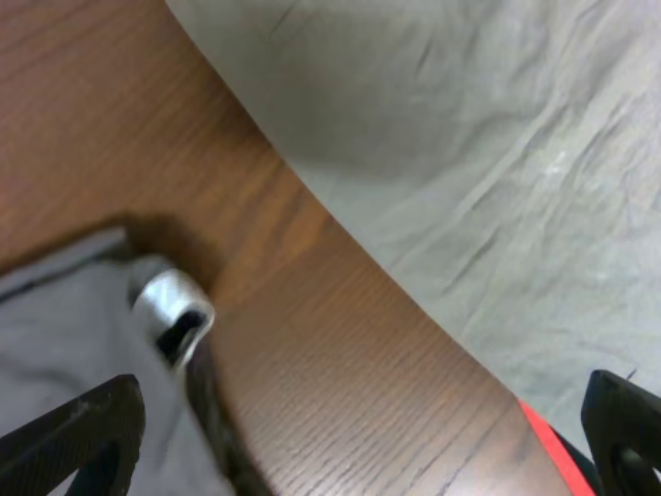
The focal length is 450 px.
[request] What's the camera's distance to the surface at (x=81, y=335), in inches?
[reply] Approximately 10.6 in
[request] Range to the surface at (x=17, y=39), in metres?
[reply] Approximately 0.285 m
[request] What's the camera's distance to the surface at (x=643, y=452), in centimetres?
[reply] Approximately 6.8 cm
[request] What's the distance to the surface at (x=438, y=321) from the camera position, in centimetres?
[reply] Approximately 23.8 cm
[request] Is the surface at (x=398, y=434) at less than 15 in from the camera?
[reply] Yep
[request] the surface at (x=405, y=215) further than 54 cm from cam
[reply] Nope
